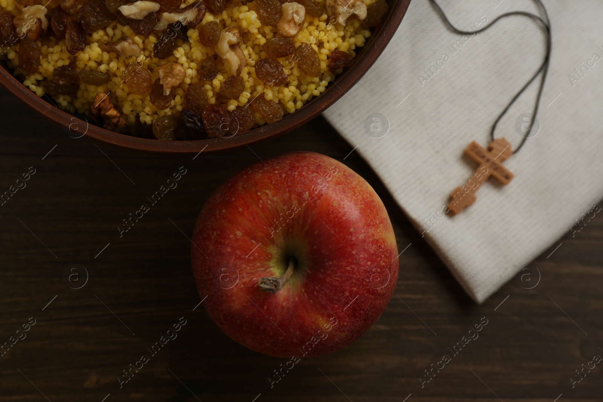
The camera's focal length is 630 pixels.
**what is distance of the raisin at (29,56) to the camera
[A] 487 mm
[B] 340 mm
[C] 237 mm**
[C] 237 mm

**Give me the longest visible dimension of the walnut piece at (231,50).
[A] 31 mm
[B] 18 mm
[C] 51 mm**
[B] 18 mm

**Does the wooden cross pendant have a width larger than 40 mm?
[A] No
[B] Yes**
[A] No

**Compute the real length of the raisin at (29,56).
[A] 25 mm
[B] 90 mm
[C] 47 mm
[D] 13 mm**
[D] 13 mm

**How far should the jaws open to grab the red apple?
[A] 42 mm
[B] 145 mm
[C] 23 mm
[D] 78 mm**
[D] 78 mm

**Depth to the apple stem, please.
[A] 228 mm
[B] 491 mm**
[A] 228 mm

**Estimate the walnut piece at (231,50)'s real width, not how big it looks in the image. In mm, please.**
9 mm

